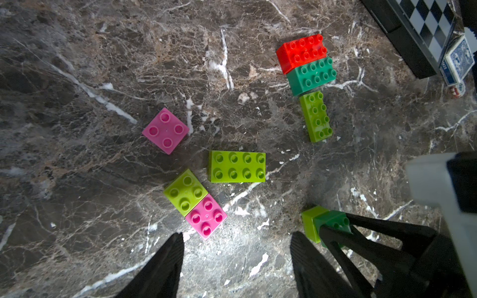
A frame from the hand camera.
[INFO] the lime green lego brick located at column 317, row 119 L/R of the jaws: right
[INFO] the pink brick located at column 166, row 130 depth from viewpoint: 16 centimeters
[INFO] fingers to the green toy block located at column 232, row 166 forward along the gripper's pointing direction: 9 centimeters
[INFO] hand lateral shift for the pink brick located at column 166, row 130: 7 centimeters left
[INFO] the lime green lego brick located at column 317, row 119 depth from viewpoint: 23 centimeters
